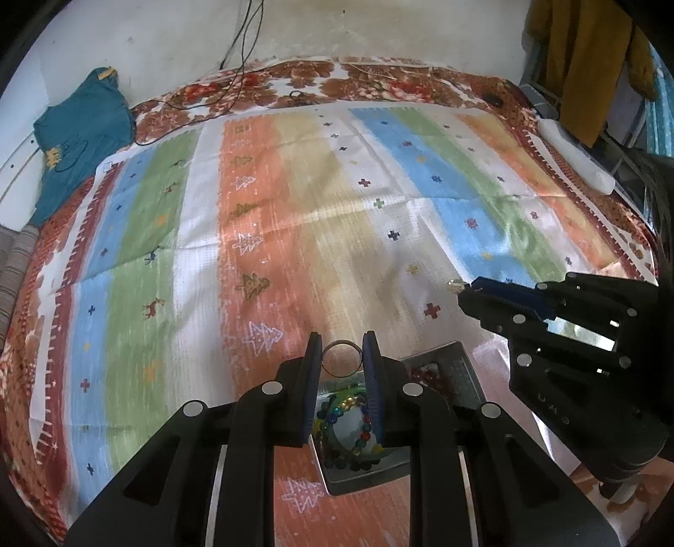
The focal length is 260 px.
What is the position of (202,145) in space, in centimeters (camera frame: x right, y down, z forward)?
(-29.9, -28.4, 44.5)

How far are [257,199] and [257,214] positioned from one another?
0.115ft

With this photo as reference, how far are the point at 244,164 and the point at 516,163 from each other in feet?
2.126

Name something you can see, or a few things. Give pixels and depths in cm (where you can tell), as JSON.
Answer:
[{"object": "white cylinder", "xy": [577, 155]}, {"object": "metal tray", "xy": [456, 358], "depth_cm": 20.2}, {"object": "thin silver ring", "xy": [342, 358]}, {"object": "teal garment", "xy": [80, 130]}]

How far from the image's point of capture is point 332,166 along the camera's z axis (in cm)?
41.3

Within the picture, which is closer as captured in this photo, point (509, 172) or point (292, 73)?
point (509, 172)

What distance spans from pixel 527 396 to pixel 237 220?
1.208 ft

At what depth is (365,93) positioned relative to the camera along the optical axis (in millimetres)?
638

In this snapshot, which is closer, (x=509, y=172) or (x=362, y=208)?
(x=362, y=208)

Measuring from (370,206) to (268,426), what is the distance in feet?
1.112

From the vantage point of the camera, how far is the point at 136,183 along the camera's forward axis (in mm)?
387

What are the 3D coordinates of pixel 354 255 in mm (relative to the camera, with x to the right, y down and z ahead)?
(16, -27, 320)

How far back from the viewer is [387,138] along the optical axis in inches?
19.16

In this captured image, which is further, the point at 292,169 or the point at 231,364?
the point at 292,169

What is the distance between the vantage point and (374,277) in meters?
0.305

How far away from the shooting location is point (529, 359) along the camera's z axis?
83 mm

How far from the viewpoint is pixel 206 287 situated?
0.918 feet

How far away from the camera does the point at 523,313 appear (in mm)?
109
